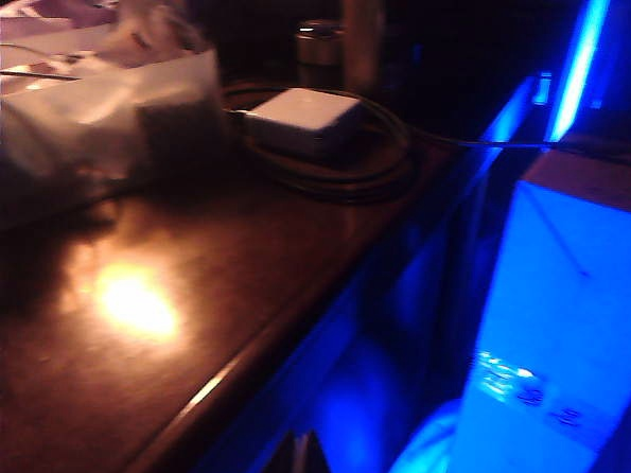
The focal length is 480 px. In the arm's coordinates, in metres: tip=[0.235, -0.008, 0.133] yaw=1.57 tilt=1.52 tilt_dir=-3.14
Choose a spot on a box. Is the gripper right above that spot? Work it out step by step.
Box: at (97, 106)
Where the gripper would land: below the picture
Offset right in the picture ≈ -0.166 m
Offset up in the picture ≈ 0.266 m
Picture right, in the arm's axes = (cos(yaw), sin(yaw)) = (cos(1.57), sin(1.57)) = (0.001, 1.000)
Picture up, in the arm's axes = (-sin(yaw), cos(yaw)) = (-1.000, 0.001)
Move = offset right × picture right + offset up × picture up = -0.166 × (0.001, 1.000) + 0.266 × (-1.000, 0.001) = (-0.266, -0.166) m
New position = tip + move = (0.235, -0.008) + (-0.266, -0.166) = (-0.031, -0.174) m
Distance to move = √((-0.266)² + (-0.166)²) = 0.314 m
Lined up (within 0.02 m)? 0.314 ≥ 0.02, so no
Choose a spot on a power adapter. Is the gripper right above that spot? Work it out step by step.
Power adapter: at (303, 118)
Where the gripper would land: below the picture
Offset right in the picture ≈ -0.035 m
Offset up in the picture ≈ 0.341 m
Picture right, in the arm's axes = (cos(yaw), sin(yaw)) = (cos(1.57), sin(1.57)) = (0.001, 1.000)
Picture up, in the arm's axes = (-sin(yaw), cos(yaw)) = (-1.000, 0.001)
Move = offset right × picture right + offset up × picture up = -0.035 × (0.001, 1.000) + 0.341 × (-1.000, 0.001) = (-0.341, -0.035) m
New position = tip + move = (0.235, -0.008) + (-0.341, -0.035) = (-0.106, -0.043) m
Distance to move = √((-0.341)² + (-0.035)²) = 0.343 m
Lined up (within 0.02 m)? 0.343 ≥ 0.02, so no
